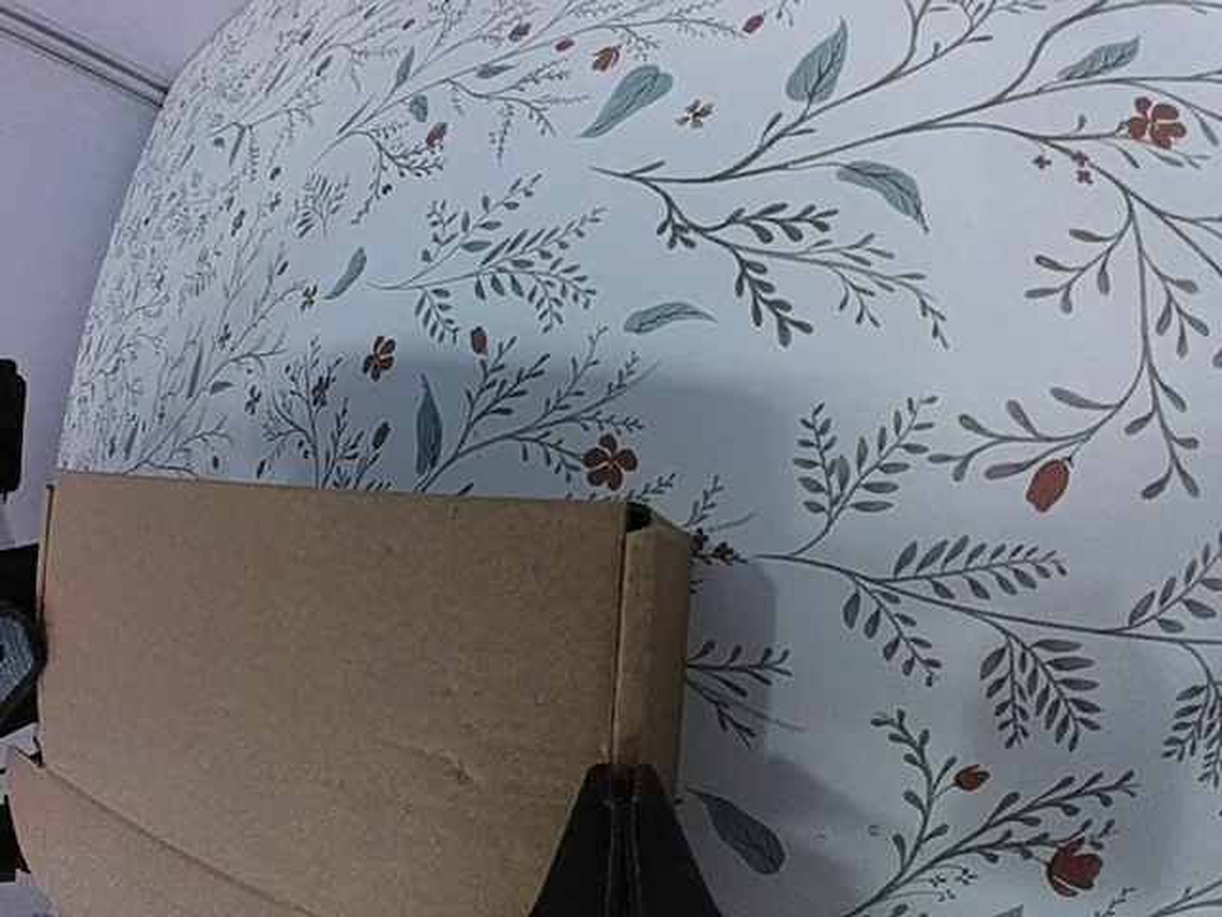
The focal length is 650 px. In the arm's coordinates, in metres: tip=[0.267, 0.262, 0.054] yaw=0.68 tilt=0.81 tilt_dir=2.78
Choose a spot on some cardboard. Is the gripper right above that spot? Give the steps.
Cardboard: pixel (325, 702)
Where the gripper would land: (723, 736)
Gap right in the picture ≈ -0.060 m
Gap up in the picture ≈ 0.010 m
Picture right, in the arm's axes = (cos(yaw), sin(yaw)) = (cos(0.68), sin(0.68)) = (0.778, 0.629)
Picture up, in the arm's axes = (-sin(yaw), cos(yaw)) = (-0.629, 0.778)
Move = gap right × picture right + gap up × picture up = -0.060 × (0.778, 0.629) + 0.010 × (-0.629, 0.778) = (-0.053, -0.030) m
Goal = tip + move = (0.267, 0.262) + (-0.053, -0.030) = (0.214, 0.232) m
Distance to move = √((-0.053)² + (-0.030)²) = 0.061 m
Lined up (within 0.02 m)? 0.061 ≥ 0.02, so no
